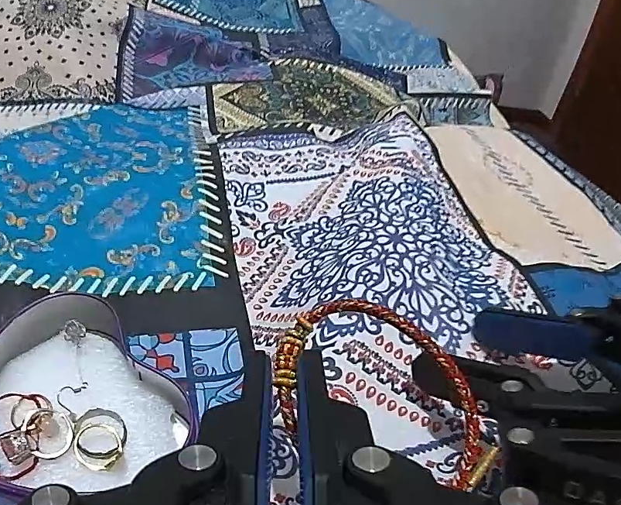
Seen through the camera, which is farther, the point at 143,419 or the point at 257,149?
the point at 257,149

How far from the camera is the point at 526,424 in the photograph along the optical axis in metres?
0.125

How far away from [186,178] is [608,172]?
2002 mm

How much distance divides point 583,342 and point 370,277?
0.105m

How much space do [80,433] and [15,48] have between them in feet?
1.697

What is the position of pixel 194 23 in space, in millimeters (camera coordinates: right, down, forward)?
(-173, -347, 648)

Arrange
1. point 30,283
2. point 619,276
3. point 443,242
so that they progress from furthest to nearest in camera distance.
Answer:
point 619,276
point 443,242
point 30,283

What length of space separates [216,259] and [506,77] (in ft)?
6.882

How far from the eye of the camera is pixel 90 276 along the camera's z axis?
0.250 m

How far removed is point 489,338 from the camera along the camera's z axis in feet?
0.639

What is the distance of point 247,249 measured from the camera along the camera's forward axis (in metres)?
0.292

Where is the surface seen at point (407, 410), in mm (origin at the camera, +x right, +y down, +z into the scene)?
(40, 64, 183)

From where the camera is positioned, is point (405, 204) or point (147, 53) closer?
point (405, 204)

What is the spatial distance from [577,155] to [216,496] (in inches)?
91.11

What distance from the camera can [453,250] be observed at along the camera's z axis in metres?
0.264

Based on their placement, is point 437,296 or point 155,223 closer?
point 437,296

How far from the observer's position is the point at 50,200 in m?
0.277

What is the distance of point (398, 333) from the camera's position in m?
0.209

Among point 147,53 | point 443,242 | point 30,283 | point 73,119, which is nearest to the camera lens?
point 30,283

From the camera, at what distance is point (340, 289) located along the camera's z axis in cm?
22.5

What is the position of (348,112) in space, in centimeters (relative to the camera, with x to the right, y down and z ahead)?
(4.2, -15.1, 50.0)

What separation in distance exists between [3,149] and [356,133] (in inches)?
10.98

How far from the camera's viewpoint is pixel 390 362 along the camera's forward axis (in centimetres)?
19.9
